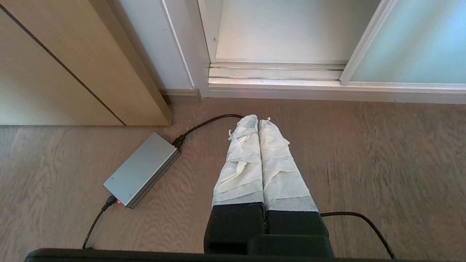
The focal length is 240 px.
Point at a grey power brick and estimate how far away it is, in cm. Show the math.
Pixel: (142, 169)
Endpoints: (116, 198), (168, 141)
Size in the image = sqrt((168 - 116)**2 + (198 - 141)**2) = 77 px
Actual size ~ 21.1 cm
Distance = focal length * actual size / size in the image = 240 * 21.1 / 77 = 65.8 cm
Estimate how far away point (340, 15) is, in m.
0.891
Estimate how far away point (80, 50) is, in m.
0.471
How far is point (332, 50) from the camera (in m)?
0.826
